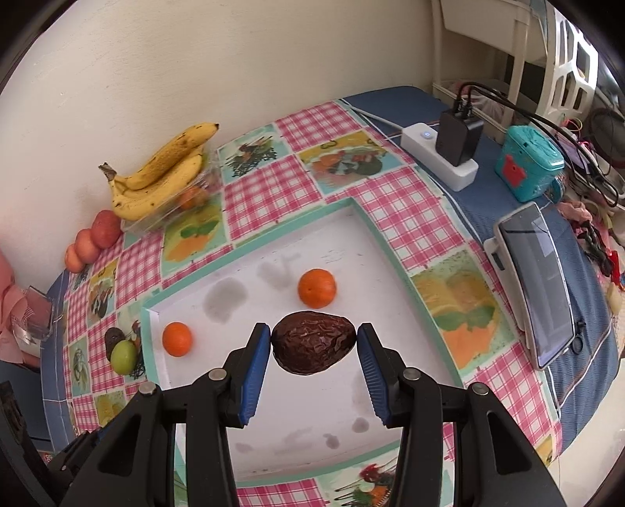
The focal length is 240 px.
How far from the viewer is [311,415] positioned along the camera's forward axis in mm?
188

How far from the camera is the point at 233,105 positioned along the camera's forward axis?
34.4 centimetres

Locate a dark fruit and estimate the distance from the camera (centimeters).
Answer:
(313, 342), 10.8 centimeters

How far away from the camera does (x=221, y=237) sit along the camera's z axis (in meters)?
0.289

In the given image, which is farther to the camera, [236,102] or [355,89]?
[355,89]

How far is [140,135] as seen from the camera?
310mm

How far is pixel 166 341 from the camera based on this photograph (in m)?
0.216

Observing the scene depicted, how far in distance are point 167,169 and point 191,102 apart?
0.457 ft

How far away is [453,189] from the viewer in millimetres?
254

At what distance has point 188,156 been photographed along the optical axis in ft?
0.982

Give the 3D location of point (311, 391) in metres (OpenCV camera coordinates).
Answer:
(0.000, 0.112, 0.198)

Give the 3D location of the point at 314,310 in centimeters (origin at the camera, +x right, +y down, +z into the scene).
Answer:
(0.3, 4.1, 22.9)

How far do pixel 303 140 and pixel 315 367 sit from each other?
352mm

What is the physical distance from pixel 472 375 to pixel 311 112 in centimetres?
46.8

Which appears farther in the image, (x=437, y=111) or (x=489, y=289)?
(x=437, y=111)

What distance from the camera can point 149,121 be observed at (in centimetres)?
29.6

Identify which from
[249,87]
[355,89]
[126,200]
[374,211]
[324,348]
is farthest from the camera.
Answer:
[355,89]

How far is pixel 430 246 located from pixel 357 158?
156 millimetres
